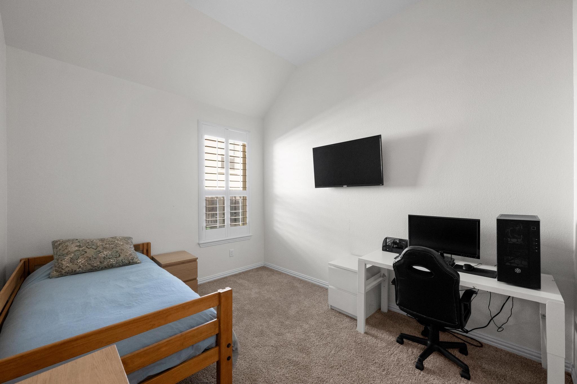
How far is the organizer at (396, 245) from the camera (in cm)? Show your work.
Edge pixels: (382, 243), (407, 246)
Real size ≈ 27.6 cm
Size in the image = √((407 - 382)² + (246 - 243)²) = 25 px
Focal length ≈ 220 px
Depth = focal length · real size / size in the image = 220 · 27.6 / 25 = 242.9 cm
